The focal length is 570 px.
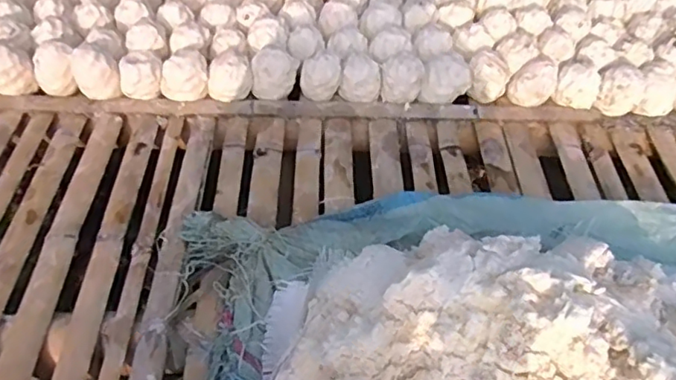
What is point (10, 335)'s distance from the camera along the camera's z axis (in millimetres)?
727

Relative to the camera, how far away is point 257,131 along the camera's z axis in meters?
1.03

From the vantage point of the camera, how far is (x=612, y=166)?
3.331 ft

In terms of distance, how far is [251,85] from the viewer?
104.6 centimetres

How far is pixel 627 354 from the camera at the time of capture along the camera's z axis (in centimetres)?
61.3

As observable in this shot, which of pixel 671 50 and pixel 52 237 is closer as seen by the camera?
pixel 52 237

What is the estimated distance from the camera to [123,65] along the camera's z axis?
1013mm

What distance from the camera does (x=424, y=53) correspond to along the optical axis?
1.10m

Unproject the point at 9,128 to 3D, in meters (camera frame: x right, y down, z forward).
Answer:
(-0.558, -0.105, 0.964)

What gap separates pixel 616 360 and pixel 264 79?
28.25 inches

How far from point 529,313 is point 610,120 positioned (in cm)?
62.5

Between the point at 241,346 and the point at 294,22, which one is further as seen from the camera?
the point at 294,22

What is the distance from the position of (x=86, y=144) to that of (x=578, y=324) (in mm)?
812

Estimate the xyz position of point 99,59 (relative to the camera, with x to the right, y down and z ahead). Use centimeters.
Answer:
(-41.5, -22.7, 98.8)

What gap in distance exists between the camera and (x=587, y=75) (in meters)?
1.06

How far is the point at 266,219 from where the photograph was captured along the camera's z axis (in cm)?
88.3

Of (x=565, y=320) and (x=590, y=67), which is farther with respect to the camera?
(x=590, y=67)

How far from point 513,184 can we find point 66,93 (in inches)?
31.75

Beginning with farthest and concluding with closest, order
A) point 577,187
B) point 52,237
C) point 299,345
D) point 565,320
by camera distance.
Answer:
1. point 577,187
2. point 52,237
3. point 299,345
4. point 565,320

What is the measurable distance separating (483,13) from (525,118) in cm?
26.5

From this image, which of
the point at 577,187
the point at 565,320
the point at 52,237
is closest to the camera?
the point at 565,320

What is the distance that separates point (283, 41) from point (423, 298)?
61.4 cm

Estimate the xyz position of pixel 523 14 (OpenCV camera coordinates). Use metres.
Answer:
(0.381, -0.362, 1.176)
